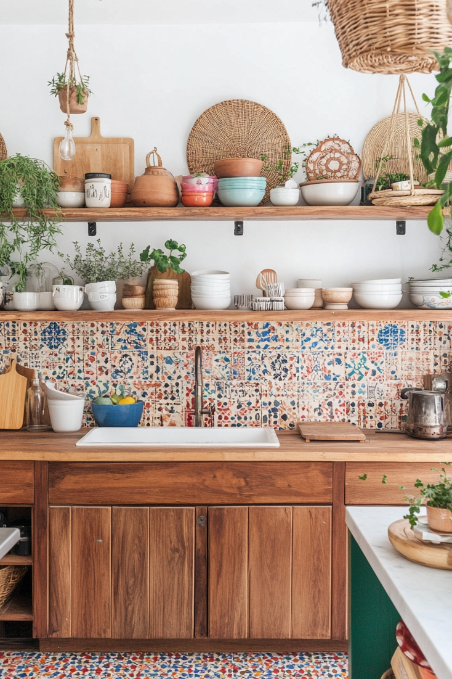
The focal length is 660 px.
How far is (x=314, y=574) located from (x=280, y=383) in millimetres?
995

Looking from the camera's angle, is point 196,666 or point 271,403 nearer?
point 196,666

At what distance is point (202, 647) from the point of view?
2.96m

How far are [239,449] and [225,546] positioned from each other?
1.39ft

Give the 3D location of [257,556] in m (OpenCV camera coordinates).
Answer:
(0.13, 0.94, 2.87)

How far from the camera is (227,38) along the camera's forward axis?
3415mm

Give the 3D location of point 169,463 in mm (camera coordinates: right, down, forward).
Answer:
(-249, 541, 2884)

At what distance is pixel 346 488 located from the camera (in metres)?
2.89

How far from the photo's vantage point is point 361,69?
1.68m

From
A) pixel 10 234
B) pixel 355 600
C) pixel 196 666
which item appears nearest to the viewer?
pixel 355 600

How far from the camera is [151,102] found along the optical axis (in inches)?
136

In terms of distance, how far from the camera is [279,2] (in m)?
3.16

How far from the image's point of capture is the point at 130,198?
334cm

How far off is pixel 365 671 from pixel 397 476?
122 centimetres

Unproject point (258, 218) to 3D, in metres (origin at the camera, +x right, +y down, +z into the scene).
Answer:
(0.16, -0.60, 3.25)

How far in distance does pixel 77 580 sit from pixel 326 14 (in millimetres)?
2875

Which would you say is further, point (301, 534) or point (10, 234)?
point (10, 234)

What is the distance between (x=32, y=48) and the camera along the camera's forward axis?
3425 mm

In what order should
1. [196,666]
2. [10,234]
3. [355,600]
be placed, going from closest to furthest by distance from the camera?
[355,600], [196,666], [10,234]

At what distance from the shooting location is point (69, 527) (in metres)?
2.88

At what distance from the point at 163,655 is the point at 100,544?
590mm

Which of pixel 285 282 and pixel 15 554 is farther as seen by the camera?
pixel 285 282

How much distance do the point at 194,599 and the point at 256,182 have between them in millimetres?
1926
